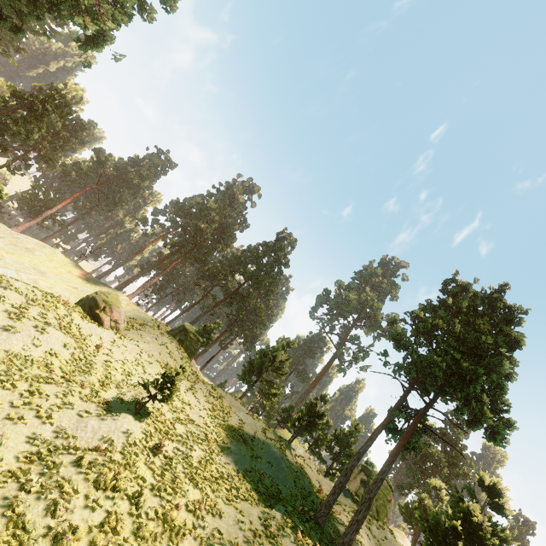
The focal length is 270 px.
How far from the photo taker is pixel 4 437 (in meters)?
10.4

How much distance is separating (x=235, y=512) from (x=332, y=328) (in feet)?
221

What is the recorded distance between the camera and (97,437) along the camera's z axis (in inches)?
493

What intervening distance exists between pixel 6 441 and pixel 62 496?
10.8 ft

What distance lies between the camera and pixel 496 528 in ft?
48.7

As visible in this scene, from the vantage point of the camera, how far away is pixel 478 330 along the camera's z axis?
2088cm

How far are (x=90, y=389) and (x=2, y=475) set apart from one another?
6626 millimetres

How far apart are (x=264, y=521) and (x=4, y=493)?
10.8 metres

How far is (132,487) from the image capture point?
437 inches

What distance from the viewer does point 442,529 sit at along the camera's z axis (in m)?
14.6

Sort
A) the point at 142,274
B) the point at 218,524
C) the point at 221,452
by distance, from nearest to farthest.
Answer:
the point at 218,524 < the point at 221,452 < the point at 142,274

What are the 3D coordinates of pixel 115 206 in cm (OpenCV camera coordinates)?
(-3659, -1557, 6347)

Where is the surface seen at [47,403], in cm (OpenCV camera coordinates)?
(-1060, 615, 1283)

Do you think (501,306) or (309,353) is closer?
(501,306)

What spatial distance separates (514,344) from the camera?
20.2m

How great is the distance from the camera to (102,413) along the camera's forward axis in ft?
45.9

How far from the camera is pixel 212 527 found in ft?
38.4

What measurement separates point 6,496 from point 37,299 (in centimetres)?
1355

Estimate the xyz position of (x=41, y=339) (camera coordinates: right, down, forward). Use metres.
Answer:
(-13.55, 3.87, 15.97)

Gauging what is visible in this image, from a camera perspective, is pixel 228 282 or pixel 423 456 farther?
pixel 228 282

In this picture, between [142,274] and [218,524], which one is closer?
[218,524]

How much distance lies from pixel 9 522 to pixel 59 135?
2417 inches

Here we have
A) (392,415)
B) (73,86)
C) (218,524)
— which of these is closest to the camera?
(218,524)
